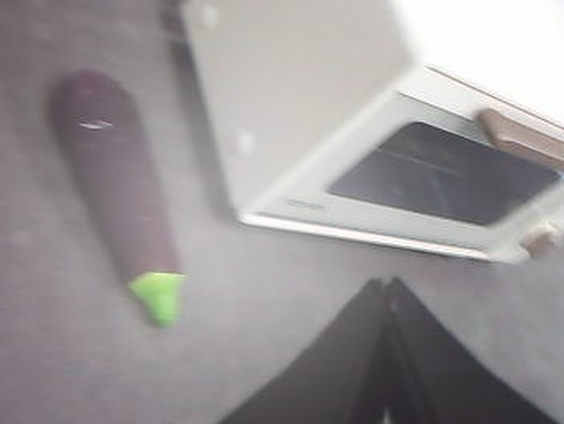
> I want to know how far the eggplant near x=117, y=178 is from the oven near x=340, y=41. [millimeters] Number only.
154
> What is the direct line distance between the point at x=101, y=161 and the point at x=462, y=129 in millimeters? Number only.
223
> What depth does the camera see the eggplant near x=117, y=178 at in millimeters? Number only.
439
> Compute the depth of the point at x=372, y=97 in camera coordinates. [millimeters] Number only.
413
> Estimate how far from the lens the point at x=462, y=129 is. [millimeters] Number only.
463
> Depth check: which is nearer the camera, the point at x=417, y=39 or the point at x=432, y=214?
point at x=417, y=39
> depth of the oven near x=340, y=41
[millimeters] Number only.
437
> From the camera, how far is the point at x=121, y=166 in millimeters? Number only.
441
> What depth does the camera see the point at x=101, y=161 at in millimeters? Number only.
442
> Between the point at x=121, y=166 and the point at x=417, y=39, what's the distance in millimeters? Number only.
187
